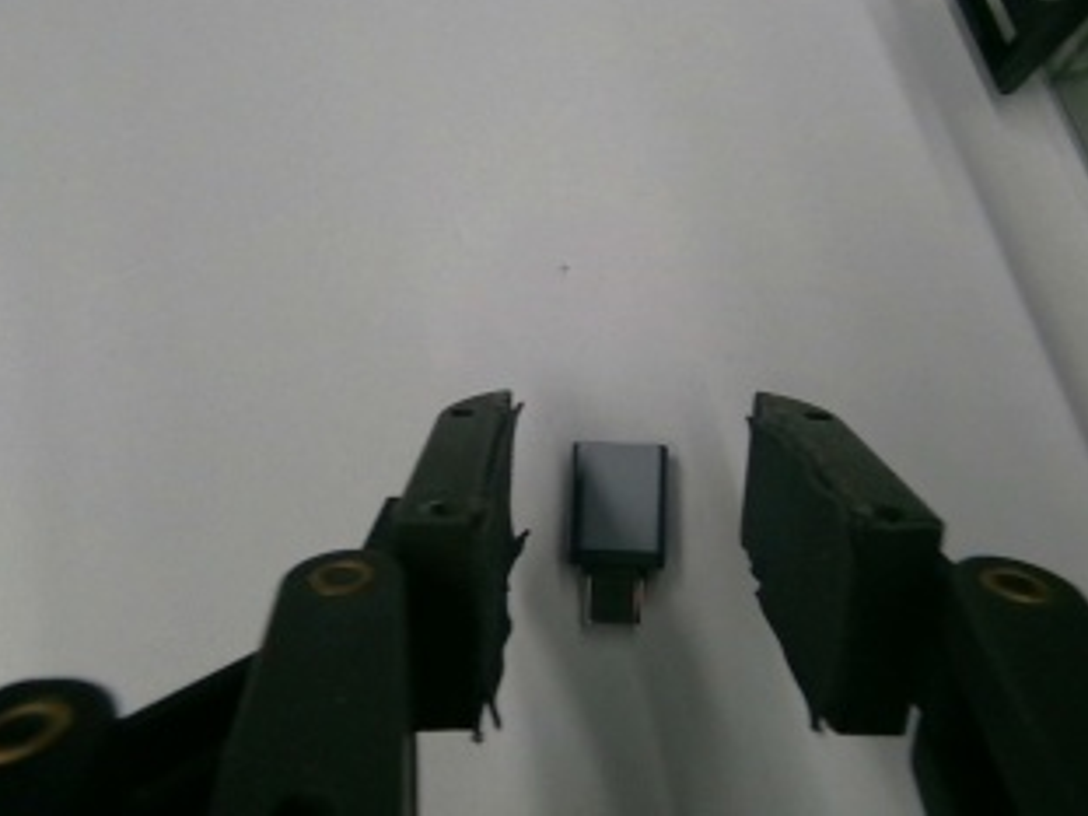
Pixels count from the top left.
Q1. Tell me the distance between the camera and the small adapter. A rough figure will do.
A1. It's about 11 centimeters away.

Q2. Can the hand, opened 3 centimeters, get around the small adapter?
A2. yes

